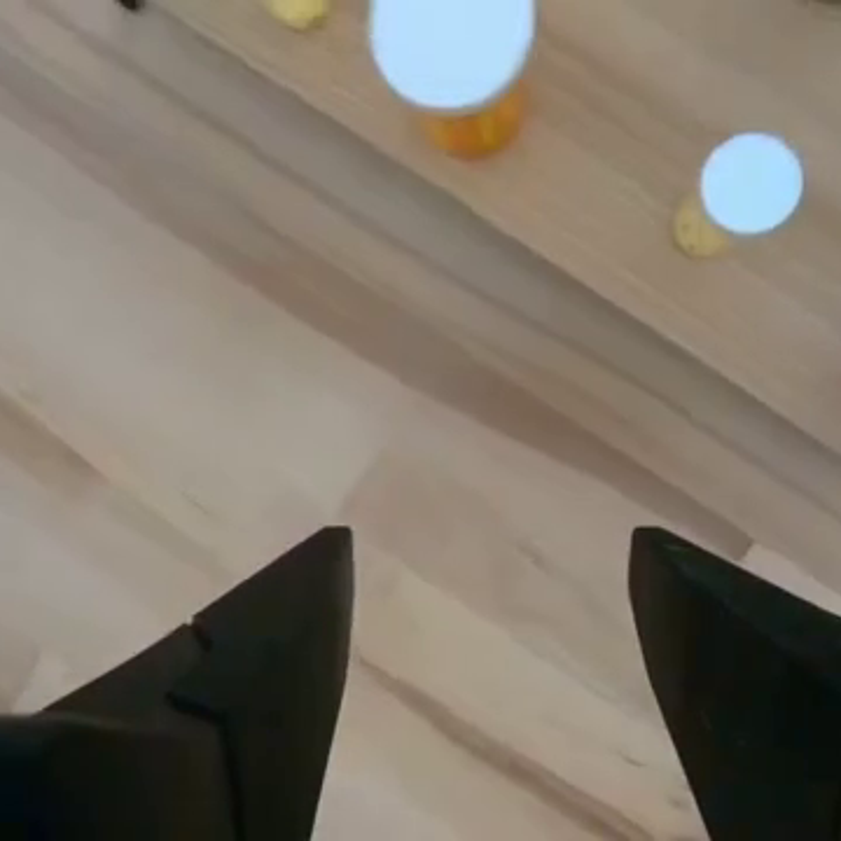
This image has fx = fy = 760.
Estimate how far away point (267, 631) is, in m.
0.072
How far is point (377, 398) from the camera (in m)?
0.329
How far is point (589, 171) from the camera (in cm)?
26.7
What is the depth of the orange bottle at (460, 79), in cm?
21.4
